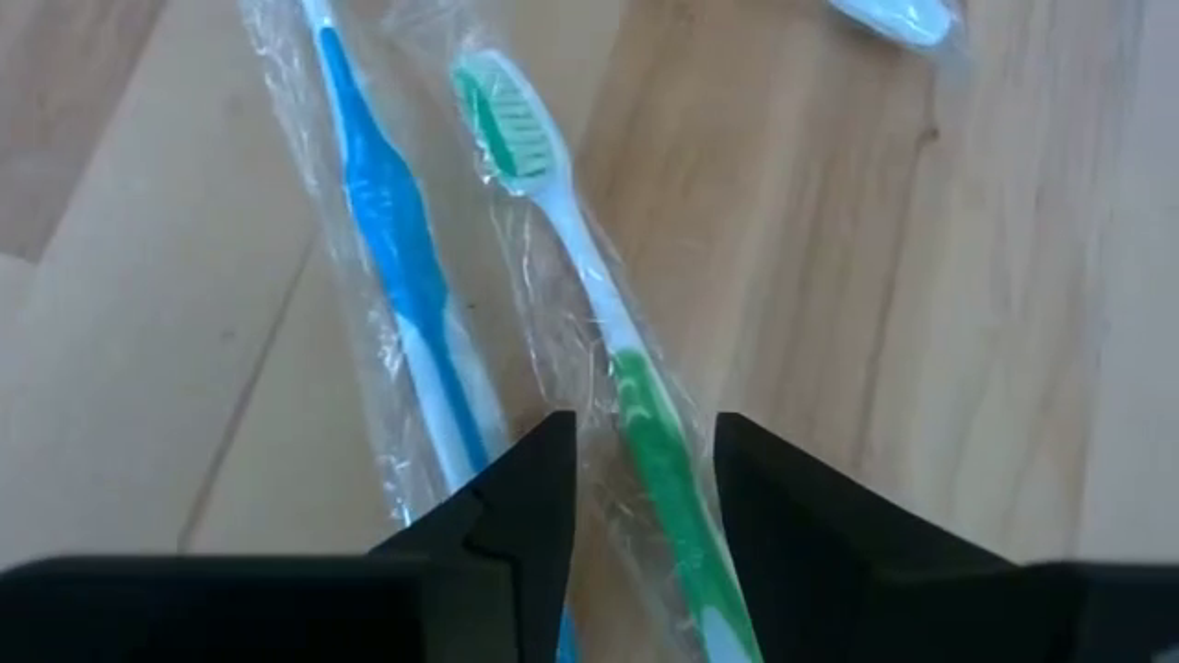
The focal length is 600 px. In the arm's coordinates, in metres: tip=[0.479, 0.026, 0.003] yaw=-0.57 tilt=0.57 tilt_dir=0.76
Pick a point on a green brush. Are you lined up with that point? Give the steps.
Green brush: pixel (658, 431)
Where the gripper would land: (633, 435)
Offset right in the picture ≈ 0.004 m
Offset up in the picture ≈ 0.000 m
Picture right, in the arm's axes = (cos(yaw), sin(yaw)) = (cos(-0.57), sin(-0.57)) = (0.842, -0.540)
Picture up, in the arm's axes = (-sin(yaw), cos(yaw)) = (0.540, 0.842)
Move = offset right · picture right + offset up · picture up = 0.004 · (0.842, -0.540) + 0.000 · (0.540, 0.842) = (0.003, -0.002) m
Target = tip + move = (0.479, 0.026) + (0.003, -0.002) = (0.482, 0.024) m
Length of the move = √(0.003² + (-0.002)²) = 0.004 m
Lined up (within 0.02 m)? 0.004 < 0.02, so yes
